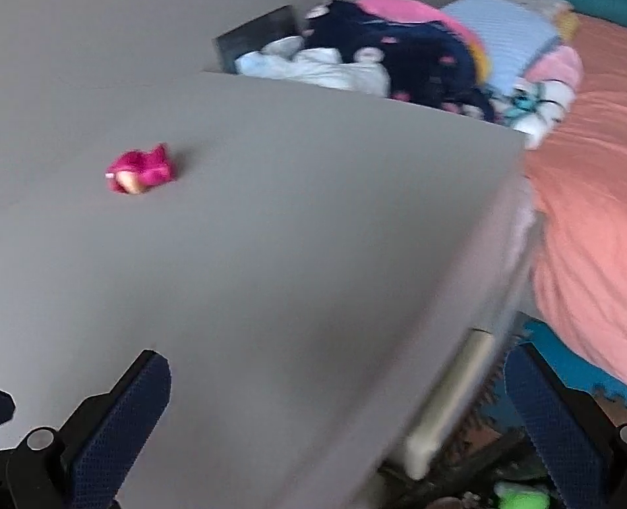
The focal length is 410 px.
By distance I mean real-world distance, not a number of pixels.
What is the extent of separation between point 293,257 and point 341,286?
0.043 meters

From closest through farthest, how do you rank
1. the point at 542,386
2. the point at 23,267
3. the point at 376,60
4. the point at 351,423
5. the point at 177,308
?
the point at 542,386, the point at 351,423, the point at 177,308, the point at 23,267, the point at 376,60

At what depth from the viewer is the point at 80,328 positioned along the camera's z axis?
0.265 metres

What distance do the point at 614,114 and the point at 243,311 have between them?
3.103 feet

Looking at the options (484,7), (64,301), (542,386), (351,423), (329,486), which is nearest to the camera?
(542,386)

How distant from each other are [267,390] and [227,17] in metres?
0.584

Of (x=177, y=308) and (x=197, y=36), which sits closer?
(x=177, y=308)

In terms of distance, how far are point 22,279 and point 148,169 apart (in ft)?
0.562

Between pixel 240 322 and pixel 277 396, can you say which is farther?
pixel 240 322

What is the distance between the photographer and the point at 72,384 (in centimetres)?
23.2

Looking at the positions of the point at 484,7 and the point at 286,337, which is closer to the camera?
the point at 286,337

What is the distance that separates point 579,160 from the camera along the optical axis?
2.088 feet

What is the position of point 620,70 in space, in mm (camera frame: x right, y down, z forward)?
(899, -536, 845)

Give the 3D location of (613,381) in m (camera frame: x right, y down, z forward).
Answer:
(0.734, 0.326, 0.765)

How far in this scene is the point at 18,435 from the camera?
0.209m

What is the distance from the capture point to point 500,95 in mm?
670

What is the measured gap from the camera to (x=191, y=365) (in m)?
0.227

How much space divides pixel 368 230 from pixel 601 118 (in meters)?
0.806

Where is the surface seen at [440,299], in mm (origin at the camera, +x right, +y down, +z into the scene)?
(77, 28, 237)

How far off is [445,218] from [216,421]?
0.191 meters

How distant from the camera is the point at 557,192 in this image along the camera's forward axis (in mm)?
624

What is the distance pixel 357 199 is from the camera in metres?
0.291

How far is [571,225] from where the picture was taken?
61.9 centimetres
